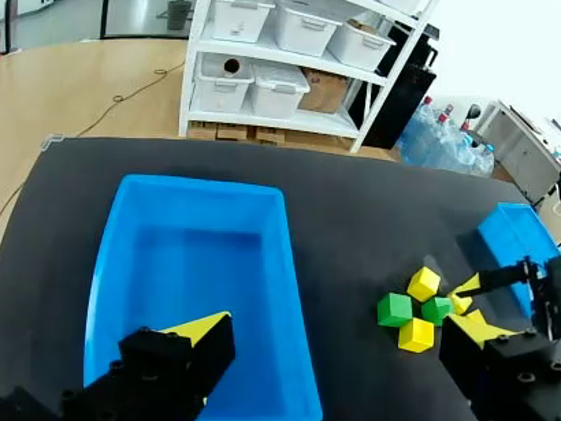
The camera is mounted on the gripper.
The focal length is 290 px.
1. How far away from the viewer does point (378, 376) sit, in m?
About 0.256 m from the camera.
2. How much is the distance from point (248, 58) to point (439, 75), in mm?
The distance is about 1545 mm.
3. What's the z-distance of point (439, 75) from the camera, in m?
1.893 m, roughly.
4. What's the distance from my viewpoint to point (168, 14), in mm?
Depth: 2277 mm.
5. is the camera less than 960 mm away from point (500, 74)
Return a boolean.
False
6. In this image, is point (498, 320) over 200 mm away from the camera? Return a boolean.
True
